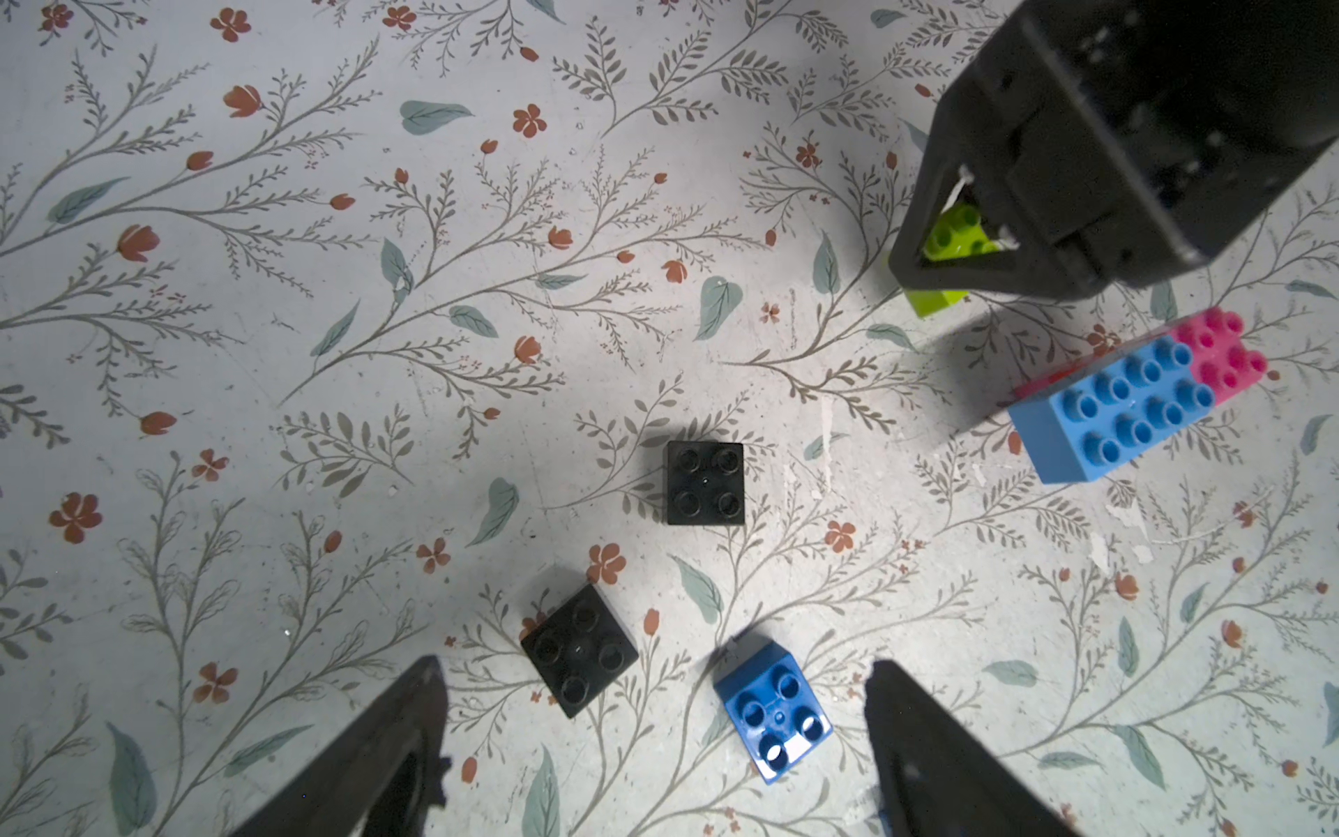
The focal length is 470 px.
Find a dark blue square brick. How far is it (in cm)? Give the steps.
Location: (774, 710)
Opposite edges: (735, 729), (811, 687)
Size in the image = sqrt((811 - 735)**2 + (729 - 687)**2) = 87 px
Real size ~ 3.2 cm
Distance from the camera = focal length * real size / size in the image = 470 * 3.2 / 87 = 17.3 cm
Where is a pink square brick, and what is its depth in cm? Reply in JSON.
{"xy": [1225, 354], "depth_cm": 18.3}
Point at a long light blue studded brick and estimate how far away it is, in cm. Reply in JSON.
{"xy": [1109, 412], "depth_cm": 17.1}
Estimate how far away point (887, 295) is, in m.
0.24
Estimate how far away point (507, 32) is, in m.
0.24
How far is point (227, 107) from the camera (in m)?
0.21
